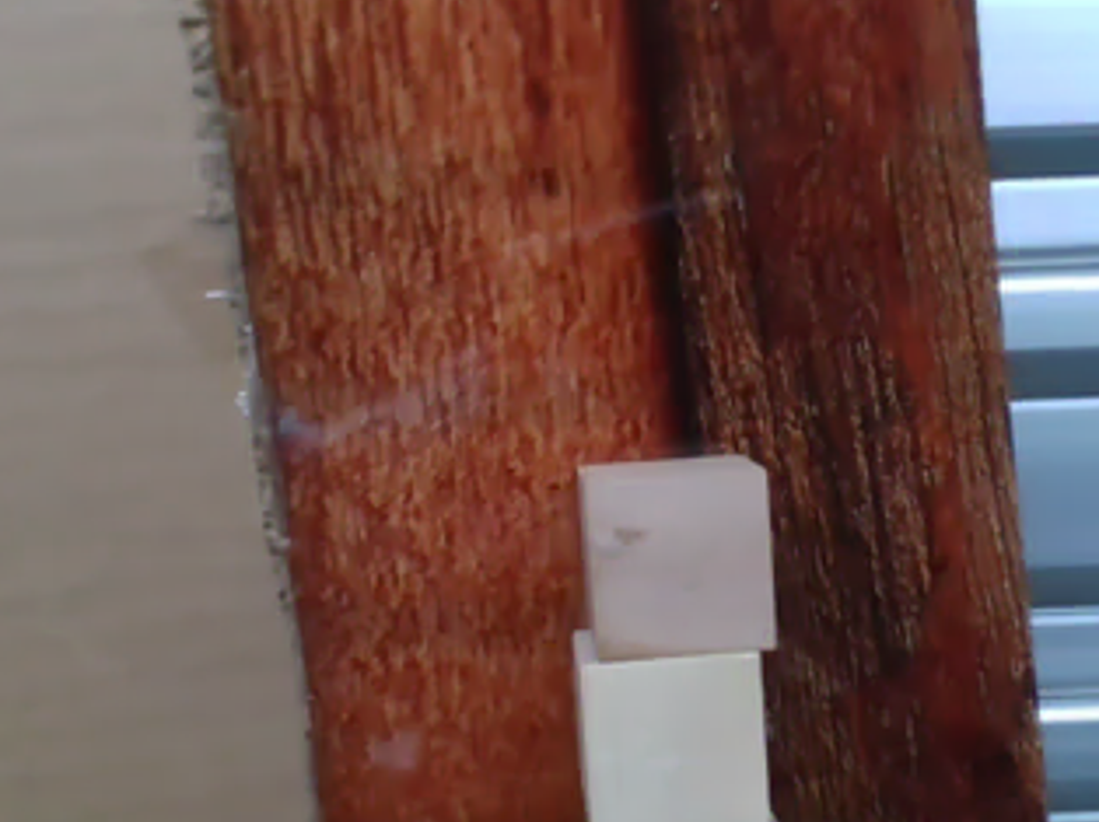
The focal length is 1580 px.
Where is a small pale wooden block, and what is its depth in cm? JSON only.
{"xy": [680, 582], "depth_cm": 25.6}
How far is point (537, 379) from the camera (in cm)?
28.1
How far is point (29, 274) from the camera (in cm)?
26.8
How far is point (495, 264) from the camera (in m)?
0.279
